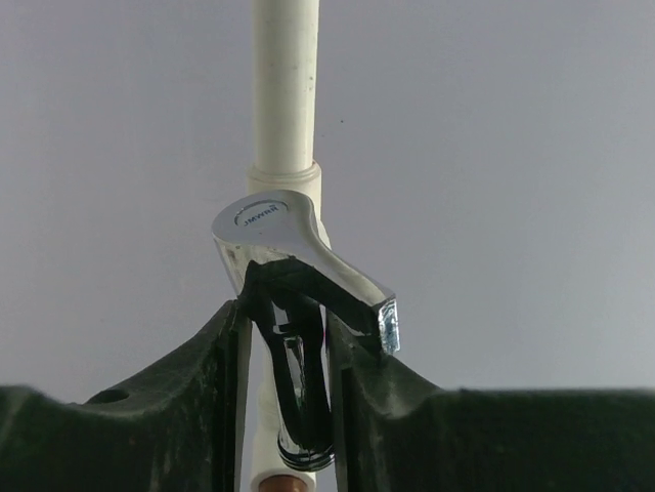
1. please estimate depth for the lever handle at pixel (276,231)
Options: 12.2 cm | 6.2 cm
12.2 cm
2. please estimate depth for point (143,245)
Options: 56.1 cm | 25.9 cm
56.1 cm
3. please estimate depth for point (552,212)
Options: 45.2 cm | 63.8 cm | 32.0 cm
63.8 cm
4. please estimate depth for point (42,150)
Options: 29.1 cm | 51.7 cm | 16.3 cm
51.7 cm
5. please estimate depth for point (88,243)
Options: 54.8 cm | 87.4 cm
54.8 cm
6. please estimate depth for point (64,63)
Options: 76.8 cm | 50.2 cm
50.2 cm
